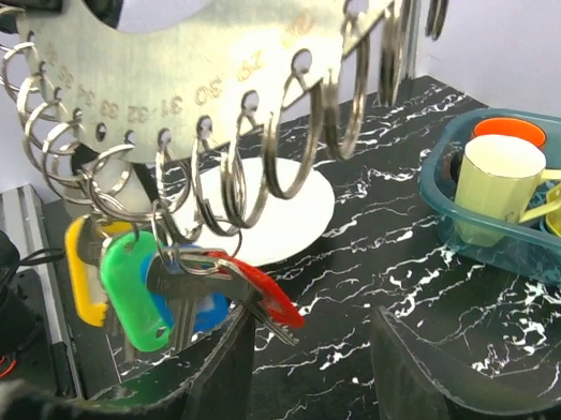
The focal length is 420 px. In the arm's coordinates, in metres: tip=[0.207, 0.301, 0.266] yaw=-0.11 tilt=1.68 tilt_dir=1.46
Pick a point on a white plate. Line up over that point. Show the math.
White plate: pixel (289, 225)
Going straight down, the gripper lands: below the picture
Error right in the picture: about -0.044 m
Error up in the picture: about 0.318 m
Picture right, in the arm's axes = (cos(yaw), sin(yaw)) = (cos(-0.11), sin(-0.11)) = (0.994, -0.110)
Picture up, in the arm's axes = (-sin(yaw), cos(yaw)) = (0.110, 0.994)
Move = error right * picture right + error up * picture up = -0.044 * (0.994, -0.110) + 0.318 * (0.110, 0.994) = (-0.009, 0.321) m
New position = tip + move = (0.207, 0.301) + (-0.009, 0.321) = (0.198, 0.622) m
Length of the move = sqrt((-0.009)^2 + 0.321^2) = 0.321 m
Lined up to begin with (within 0.02 m)? 0.321 >= 0.02, so no
